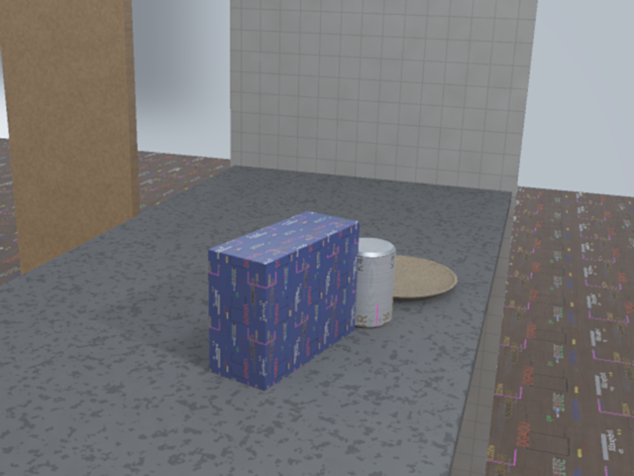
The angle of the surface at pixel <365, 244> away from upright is 90°.
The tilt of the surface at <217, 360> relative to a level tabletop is 90°.
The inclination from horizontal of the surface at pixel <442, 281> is 19°.
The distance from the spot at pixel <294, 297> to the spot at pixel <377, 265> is 17.0 cm.
